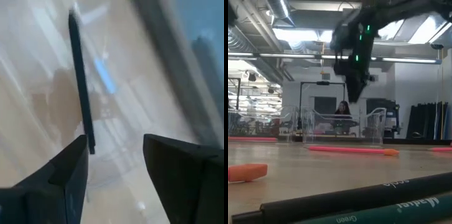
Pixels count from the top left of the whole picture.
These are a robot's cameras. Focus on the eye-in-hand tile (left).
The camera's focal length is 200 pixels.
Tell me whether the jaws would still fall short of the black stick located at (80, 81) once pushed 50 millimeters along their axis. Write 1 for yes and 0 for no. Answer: 1
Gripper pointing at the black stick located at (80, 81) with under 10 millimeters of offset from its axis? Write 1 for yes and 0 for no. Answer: 0
